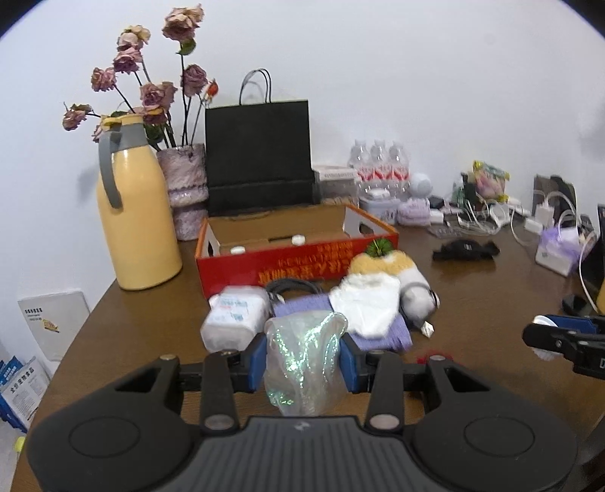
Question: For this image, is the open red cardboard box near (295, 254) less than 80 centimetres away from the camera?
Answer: Yes.

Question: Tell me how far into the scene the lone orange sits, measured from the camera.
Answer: This photo doesn't show any lone orange.

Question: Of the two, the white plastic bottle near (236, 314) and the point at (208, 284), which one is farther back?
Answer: The point at (208, 284) is further away.

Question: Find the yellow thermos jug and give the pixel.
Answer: (136, 212)

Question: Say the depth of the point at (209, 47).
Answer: Close to 53.8 centimetres.

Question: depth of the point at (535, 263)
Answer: Its depth is about 48.3 centimetres.

